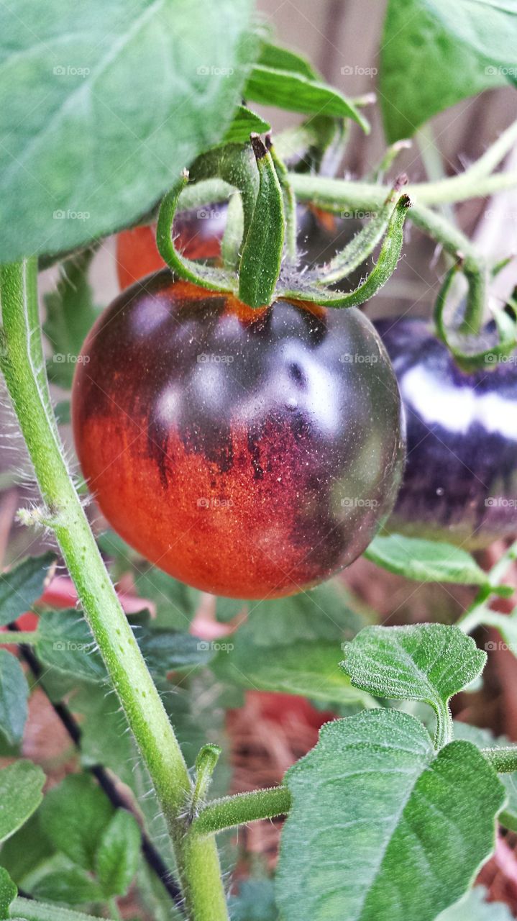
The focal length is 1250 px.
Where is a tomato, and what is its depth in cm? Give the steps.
Position in the image: (238, 436)
Endpoints: (84, 350), (385, 516)
Size in pixels = sqrt((385 - 84)**2 + (516 - 350)**2) = 344 px
Physical size ~ 4.5 cm
Depth = focal length * physical size / size in pixels = 1250 * 4.5 / 344 = 16.4 cm
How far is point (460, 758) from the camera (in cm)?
14.1
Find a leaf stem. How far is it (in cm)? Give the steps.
Position in the image: (241, 809)
Endpoints: (190, 826), (290, 795)
Size in pixels = sqrt((290 - 190)**2 + (826 - 795)**2) = 105 px
Physical size ~ 1.3 cm
Depth = focal length * physical size / size in pixels = 1250 * 1.3 / 105 = 15.5 cm
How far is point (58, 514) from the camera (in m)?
0.159
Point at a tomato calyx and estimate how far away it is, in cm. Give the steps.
Position in the image: (276, 236)
Endpoints: (162, 204), (395, 265)
Size in pixels = sqrt((395 - 162)**2 + (265 - 204)**2) = 241 px
Physical size ~ 3.1 cm
Depth = focal length * physical size / size in pixels = 1250 * 3.1 / 241 = 16.1 cm
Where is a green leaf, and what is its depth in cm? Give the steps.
Position in the image: (85, 658)
Endpoints: (36, 641), (211, 654)
Size in pixels = sqrt((211 - 36)**2 + (654 - 641)**2) = 175 px
Physical size ~ 2.6 cm
Depth = focal length * physical size / size in pixels = 1250 * 2.6 / 175 = 18.6 cm
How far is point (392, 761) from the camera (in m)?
0.141
